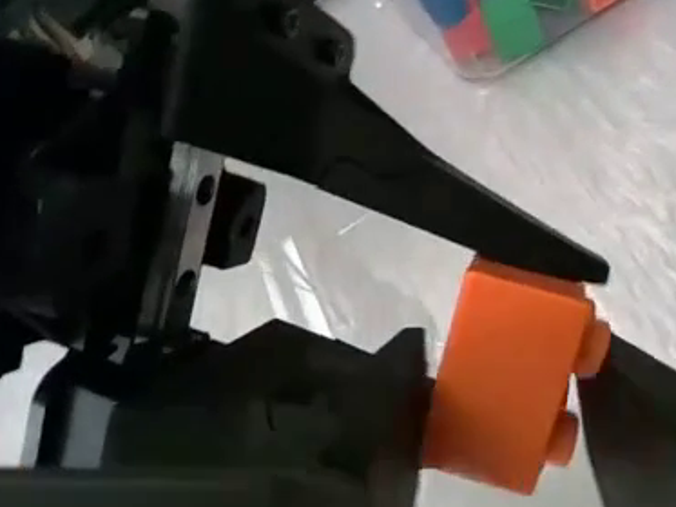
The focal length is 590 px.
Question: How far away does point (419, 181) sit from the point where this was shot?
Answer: 3.9 inches

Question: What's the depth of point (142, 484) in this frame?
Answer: 1.5 inches

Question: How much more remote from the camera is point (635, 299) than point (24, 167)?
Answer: 5.5 inches

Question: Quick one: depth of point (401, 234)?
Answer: 13.3 inches

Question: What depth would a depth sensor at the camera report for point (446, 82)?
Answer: 15.4 inches

